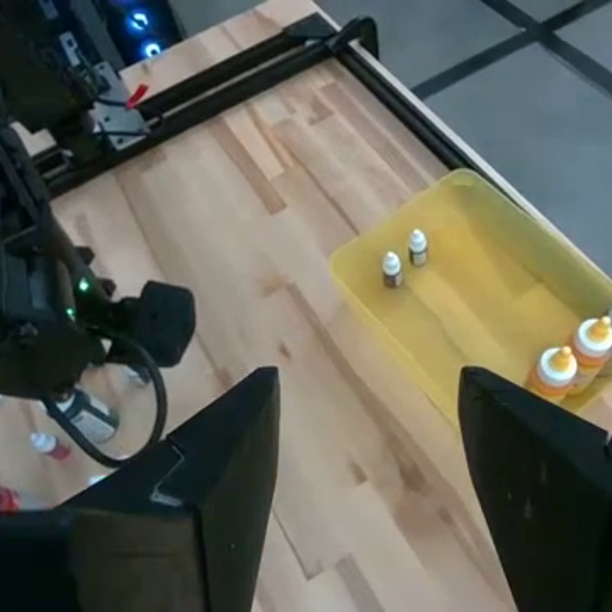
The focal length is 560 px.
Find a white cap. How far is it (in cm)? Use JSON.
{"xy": [390, 266], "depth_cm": 56.2}
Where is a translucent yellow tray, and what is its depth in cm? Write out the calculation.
Pixel: (492, 305)
Edges: (390, 349), (538, 223)
Apparent span = sqrt((538 - 390)**2 + (349 - 223)**2) = 194 px
Physical span ~ 19.4 cm
Distance = focal length * physical span / apparent span = 560 * 19.4 / 194 = 56.0 cm
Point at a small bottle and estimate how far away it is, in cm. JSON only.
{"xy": [594, 339], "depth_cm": 42.6}
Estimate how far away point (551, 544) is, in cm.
7.8
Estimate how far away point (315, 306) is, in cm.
59.2
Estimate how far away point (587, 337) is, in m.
0.43
